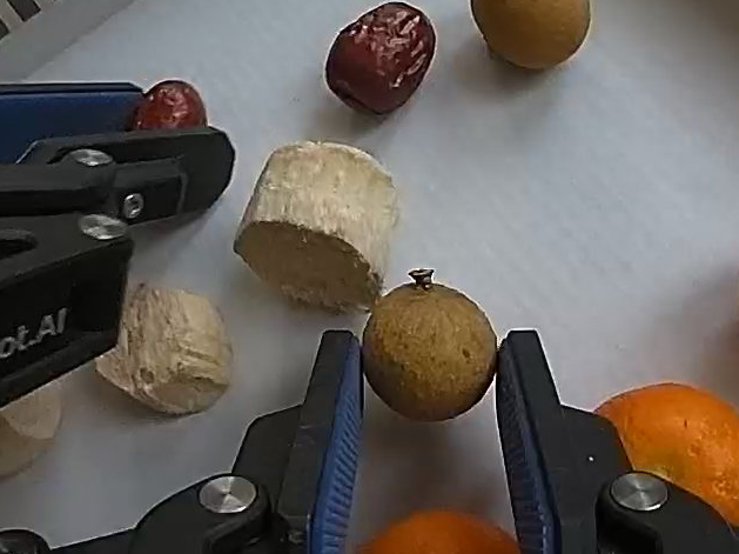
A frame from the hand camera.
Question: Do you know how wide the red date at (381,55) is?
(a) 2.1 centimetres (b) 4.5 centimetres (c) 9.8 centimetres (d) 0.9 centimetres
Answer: a

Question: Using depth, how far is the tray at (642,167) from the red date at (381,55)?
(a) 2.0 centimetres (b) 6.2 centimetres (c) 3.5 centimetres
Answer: b

